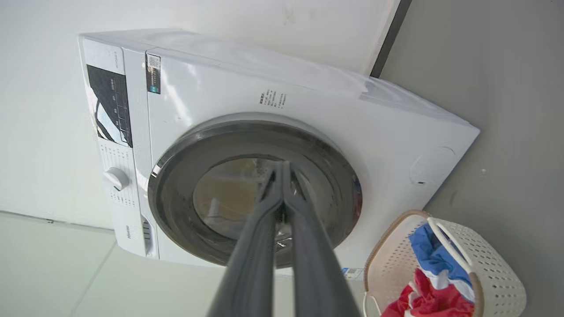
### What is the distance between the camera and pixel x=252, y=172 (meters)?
Roughly 0.523 m.

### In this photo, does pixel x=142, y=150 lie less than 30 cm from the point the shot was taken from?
Nope.

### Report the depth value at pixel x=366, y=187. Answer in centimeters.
About 53.2 cm.

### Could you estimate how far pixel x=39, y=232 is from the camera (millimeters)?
Maybe 1201 mm.

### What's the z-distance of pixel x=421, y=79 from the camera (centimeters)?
Its depth is about 71.3 cm.

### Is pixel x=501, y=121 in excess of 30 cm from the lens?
Yep.

